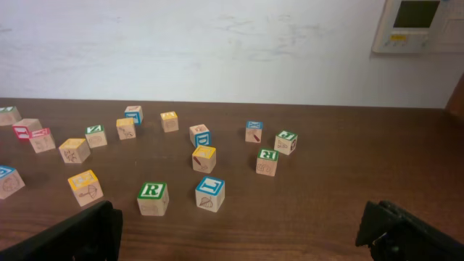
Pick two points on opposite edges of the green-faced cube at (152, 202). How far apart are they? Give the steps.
True size ≈ 4.3 cm
Endpoints: (152, 182), (152, 215)
Size in the image = 215 - 182 = 33 px
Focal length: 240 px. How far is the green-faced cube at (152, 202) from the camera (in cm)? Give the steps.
Depth = focal length * true size / size in the image = 240 * 4.3 / 33 = 31.3 cm
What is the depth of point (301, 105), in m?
0.645
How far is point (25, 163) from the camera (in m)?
0.400
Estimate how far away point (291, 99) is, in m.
0.642
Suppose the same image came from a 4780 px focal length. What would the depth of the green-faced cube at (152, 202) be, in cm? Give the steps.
Depth = focal length * true size / size in the image = 4780 * 4.3 / 33 = 622.8 cm
